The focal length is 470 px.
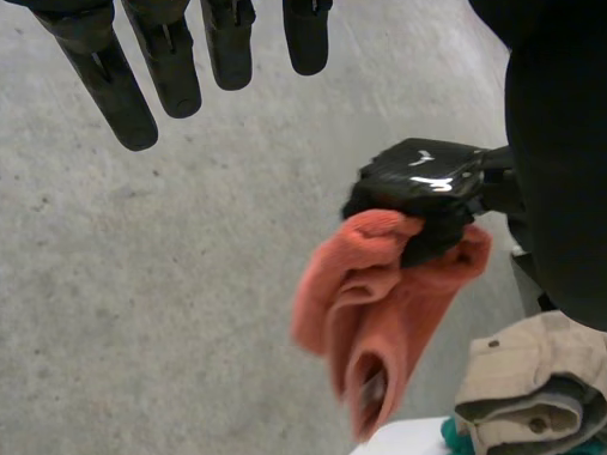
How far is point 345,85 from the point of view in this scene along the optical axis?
128.1cm

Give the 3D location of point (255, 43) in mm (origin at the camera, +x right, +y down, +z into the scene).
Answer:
(-107, -413, 1085)

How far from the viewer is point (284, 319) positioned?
2.848 ft

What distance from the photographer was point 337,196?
1.098m

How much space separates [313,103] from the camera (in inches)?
45.57

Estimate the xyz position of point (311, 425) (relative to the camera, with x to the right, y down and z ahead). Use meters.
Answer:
(0.015, 0.357, 0.825)

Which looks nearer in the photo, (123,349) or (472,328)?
(123,349)

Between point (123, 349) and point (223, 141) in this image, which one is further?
point (223, 141)

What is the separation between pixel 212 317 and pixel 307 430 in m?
0.267

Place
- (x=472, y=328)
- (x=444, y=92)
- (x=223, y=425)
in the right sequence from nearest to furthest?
(x=223, y=425)
(x=472, y=328)
(x=444, y=92)

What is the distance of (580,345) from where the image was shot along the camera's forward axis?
532 mm

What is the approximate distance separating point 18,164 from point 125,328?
0.867 ft

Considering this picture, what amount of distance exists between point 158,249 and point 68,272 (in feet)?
0.457

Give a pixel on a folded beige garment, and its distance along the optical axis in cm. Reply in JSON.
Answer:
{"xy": [551, 384], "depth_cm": 51.9}

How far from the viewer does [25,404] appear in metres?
0.557

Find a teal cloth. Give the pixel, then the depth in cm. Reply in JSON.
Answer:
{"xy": [455, 443], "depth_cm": 65.3}

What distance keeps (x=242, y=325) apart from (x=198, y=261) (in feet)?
0.432

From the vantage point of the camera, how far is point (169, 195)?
795 mm

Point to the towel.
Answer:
[380, 315]

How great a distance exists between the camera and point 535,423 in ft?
1.750
